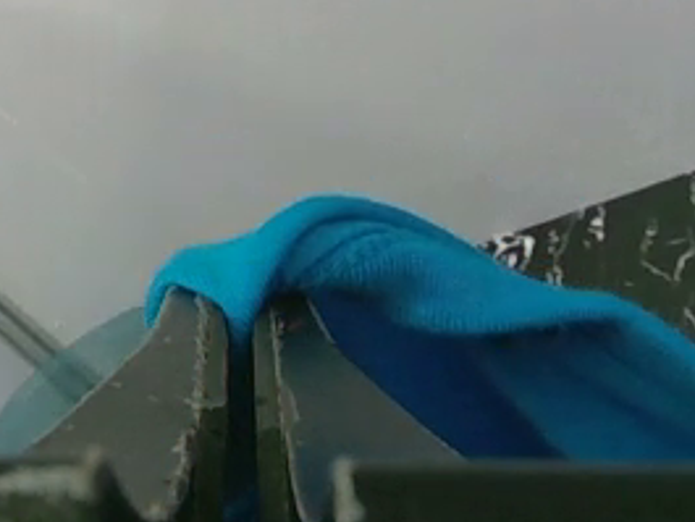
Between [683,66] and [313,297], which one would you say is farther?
[683,66]

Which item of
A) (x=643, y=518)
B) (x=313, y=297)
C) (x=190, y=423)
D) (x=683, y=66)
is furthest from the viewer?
(x=683, y=66)

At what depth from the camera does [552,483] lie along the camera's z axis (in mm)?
35

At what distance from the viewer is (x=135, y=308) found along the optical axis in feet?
3.525

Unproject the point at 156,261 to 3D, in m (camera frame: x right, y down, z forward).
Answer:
(-0.194, -0.001, 1.030)

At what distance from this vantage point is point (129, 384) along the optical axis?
97 millimetres

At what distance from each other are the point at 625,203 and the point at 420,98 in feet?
0.613

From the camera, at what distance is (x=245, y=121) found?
2.863ft

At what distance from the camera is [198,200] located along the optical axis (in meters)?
0.956

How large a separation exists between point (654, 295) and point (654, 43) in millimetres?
182

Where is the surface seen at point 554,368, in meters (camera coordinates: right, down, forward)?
(0.031, 0.016, 0.162)

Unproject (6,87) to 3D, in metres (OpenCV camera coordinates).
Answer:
(-0.305, -0.154, 0.887)

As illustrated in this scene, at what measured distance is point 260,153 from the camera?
2.940ft

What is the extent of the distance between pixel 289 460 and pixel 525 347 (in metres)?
0.085

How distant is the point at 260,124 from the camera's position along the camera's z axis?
872 mm

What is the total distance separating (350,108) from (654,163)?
0.808 ft

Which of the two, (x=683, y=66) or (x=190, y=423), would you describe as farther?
(x=683, y=66)

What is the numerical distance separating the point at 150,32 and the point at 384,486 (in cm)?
82.1

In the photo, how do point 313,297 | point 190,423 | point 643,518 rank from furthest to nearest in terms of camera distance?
point 313,297 > point 190,423 > point 643,518

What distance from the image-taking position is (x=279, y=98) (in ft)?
2.783

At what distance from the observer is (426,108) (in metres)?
0.832

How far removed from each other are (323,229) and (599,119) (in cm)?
71.8
